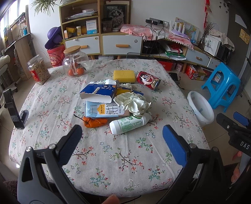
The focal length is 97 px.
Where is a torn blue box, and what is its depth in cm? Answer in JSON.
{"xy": [98, 92], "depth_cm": 23.7}
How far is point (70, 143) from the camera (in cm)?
7.7
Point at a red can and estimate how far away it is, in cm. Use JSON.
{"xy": [148, 80], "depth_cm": 34.3}
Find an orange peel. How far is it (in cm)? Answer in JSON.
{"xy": [94, 122], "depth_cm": 24.9}
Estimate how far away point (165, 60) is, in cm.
102.0
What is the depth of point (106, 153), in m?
0.208
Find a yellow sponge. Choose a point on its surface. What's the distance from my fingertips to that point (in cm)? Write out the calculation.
Where the fingertips would meet: pixel (121, 123), depth ≈ 13.1 cm
Yellow sponge: pixel (124, 76), depth ≈ 37.2 cm
Forward = object depth - fingertip depth = 37.2 - 13.1 = 24.1 cm
Right of the fingertips ≈ 1.0 cm
Down from the fingertips ≈ -12.3 cm
Straight-line distance = √(forward² + right² + down²) = √(24.1² + 1.0² + (-12.3)²) = 27.1 cm
